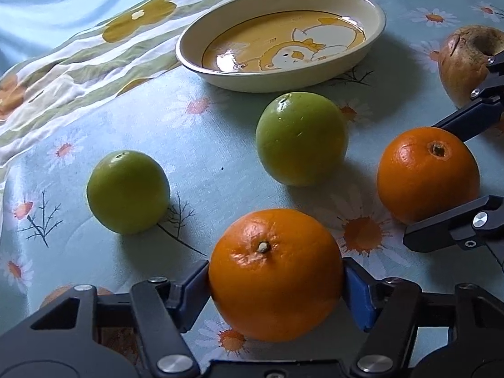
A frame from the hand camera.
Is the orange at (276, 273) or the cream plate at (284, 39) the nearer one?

the orange

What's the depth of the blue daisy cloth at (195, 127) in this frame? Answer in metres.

0.27 m

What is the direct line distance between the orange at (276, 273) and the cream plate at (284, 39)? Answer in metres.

0.27 m

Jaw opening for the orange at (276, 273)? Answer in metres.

0.05 m

